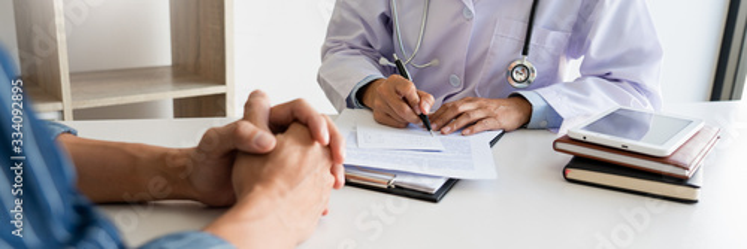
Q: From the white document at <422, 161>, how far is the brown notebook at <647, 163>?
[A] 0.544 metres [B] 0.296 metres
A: [B]
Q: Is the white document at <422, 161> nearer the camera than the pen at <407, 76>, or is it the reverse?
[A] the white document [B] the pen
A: [A]
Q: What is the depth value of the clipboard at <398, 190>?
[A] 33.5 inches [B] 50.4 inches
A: [B]
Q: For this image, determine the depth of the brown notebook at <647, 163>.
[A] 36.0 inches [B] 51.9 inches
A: [B]
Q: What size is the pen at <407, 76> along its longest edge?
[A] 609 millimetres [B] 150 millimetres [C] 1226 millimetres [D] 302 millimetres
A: [B]
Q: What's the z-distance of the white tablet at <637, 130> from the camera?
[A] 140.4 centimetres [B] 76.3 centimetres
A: [A]
